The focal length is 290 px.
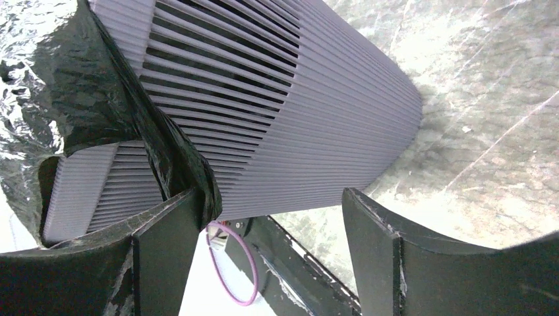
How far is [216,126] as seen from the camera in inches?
6.11

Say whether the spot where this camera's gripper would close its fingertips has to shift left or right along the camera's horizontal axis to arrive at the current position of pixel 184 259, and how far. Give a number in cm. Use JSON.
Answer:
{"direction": "left", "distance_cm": 3.6}

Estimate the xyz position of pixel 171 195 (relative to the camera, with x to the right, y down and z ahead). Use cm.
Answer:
(-5.4, 1.9, 13.8)

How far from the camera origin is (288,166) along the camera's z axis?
0.706ft

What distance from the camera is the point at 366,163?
0.287 metres

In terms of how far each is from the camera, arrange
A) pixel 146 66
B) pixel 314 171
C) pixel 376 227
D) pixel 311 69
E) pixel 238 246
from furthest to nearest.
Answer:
1. pixel 238 246
2. pixel 314 171
3. pixel 311 69
4. pixel 146 66
5. pixel 376 227

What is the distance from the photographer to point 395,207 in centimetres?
32.1

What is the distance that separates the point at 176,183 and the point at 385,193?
0.260 m

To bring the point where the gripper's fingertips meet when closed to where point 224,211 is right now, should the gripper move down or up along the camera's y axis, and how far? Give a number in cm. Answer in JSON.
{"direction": "down", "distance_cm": 2.2}

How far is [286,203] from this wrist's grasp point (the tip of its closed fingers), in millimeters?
110

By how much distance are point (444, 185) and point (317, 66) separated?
0.197 meters

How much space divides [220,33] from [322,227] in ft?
1.037

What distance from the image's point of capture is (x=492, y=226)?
251mm

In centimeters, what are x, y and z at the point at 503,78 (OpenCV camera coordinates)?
(19.9, -7.2, 25.7)

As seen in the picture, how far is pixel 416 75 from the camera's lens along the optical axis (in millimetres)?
318

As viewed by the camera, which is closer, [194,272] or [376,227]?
[376,227]

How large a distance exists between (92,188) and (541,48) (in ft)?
1.136

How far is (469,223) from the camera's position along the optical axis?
265mm

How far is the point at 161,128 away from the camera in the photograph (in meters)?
0.117

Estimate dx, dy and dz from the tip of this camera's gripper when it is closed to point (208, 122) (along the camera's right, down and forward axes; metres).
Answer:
(-0.035, -0.037, 0.003)

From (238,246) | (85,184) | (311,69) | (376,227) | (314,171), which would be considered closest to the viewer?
(376,227)

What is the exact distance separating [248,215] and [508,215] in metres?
0.223

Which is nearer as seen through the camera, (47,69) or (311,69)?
(47,69)

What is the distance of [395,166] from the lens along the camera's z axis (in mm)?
325

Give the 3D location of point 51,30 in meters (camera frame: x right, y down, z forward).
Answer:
(-0.078, -0.042, 0.095)

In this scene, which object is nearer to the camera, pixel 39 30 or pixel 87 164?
pixel 39 30

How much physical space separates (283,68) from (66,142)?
10.6cm
